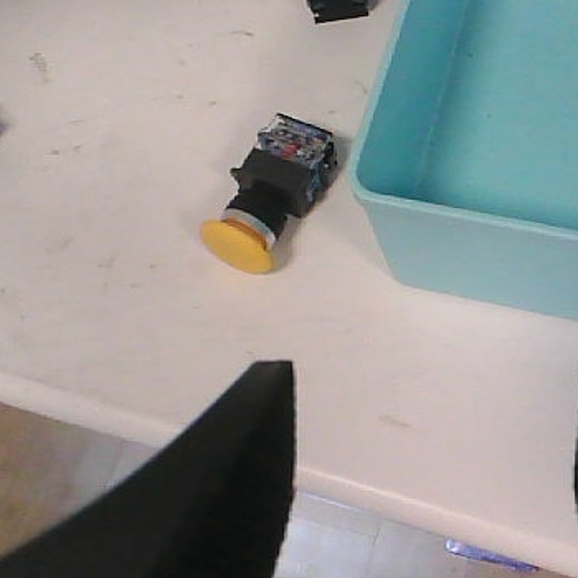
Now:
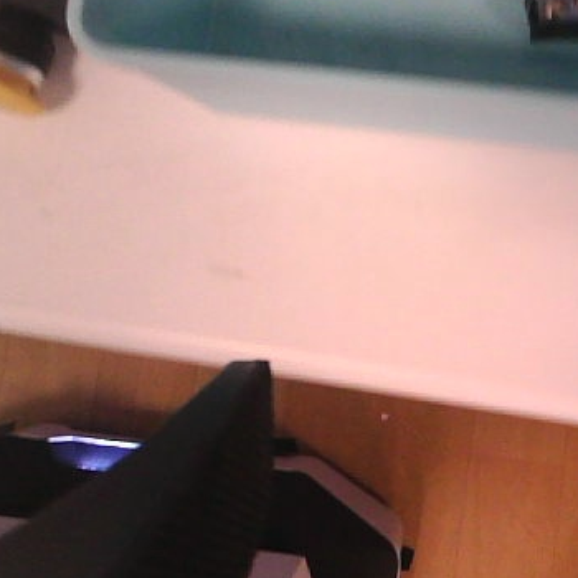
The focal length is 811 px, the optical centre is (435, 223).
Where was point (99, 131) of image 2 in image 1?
[305, 290]
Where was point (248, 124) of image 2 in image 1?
[426, 297]
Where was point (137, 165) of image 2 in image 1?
[331, 321]
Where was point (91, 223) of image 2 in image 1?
hidden
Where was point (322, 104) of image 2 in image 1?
[504, 272]
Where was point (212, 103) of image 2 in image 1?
[405, 272]
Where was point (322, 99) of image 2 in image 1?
[510, 263]
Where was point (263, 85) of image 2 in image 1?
[473, 240]
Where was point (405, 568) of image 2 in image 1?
out of view
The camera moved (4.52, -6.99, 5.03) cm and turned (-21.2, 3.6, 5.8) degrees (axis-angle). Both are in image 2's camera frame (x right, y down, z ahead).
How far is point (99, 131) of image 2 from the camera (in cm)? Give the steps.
Match in image 1: (305, 290)
Lens distortion: small
With the camera's turn undone = (305, 290) rotated by (21.2, -3.6, -5.8) degrees = (238, -1)
Shift in x = 238 - 99 = 139 px
Pixels from centre = 238 - 435 = -197 px
Depth = (focal length * move right - pixels from centre * move ahead) / shift = (811 * 4.52 - (-197) * 5.03) / 139 = (3665.72 - (-990.91)) / 139 = 4656.63 / 139 = 33.5 cm
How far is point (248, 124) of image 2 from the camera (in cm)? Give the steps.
Match in image 1: (426, 297)
Lens distortion: small
With the camera's turn undone = (426, 297) rotated by (21.2, -3.6, -5.8) degrees = (365, -6)
Shift in y = -6 - 124 = -130 px
Pixels from centre = -6 - 223 = -229 px
Depth = (focal length * move down - pixels from centre * move ahead) / shift = (811 * (-6.99) - (-229) * 5.03) / (-130) = (-5668.89 - (-1151.87)) / (-130) = -4517.02 / (-130) = 34.7 cm
